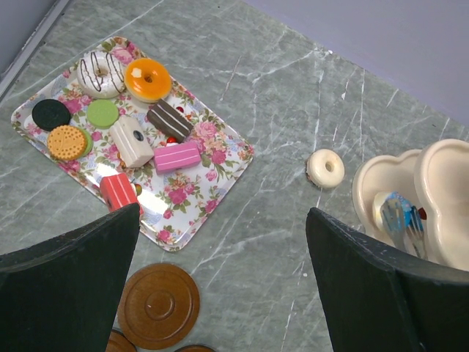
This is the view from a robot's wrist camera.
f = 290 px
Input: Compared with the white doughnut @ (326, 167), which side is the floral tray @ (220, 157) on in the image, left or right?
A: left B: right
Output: A: left
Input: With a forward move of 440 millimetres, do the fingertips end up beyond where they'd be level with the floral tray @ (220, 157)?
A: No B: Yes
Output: B: Yes
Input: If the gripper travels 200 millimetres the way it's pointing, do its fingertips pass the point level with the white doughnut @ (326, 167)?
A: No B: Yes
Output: A: No
